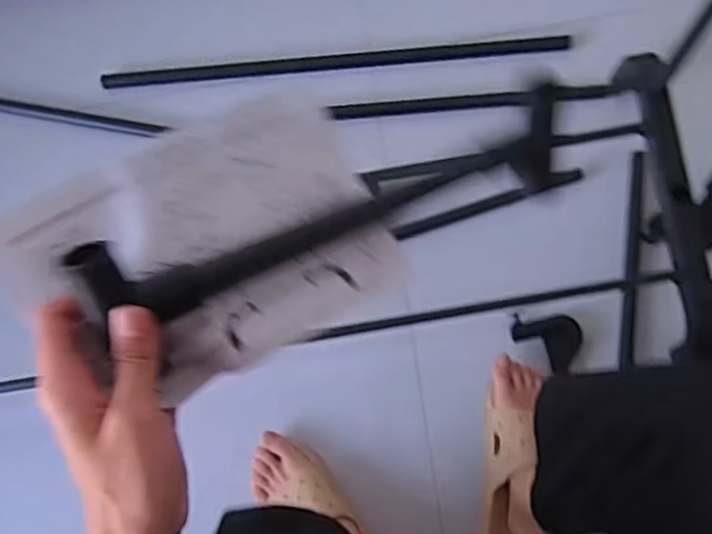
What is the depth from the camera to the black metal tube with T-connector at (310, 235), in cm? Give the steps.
Edge pixels: (89, 300), (552, 131)
Real size parallel to the image plane ≈ 29.0 cm
Size in pixels = √((552 - 89)² + (300 - 131)²) = 493 px
Focal length ≈ 690 px
Distance from the camera = focal length · real size / size in pixels = 690 · 29.0 / 493 = 40.6 cm
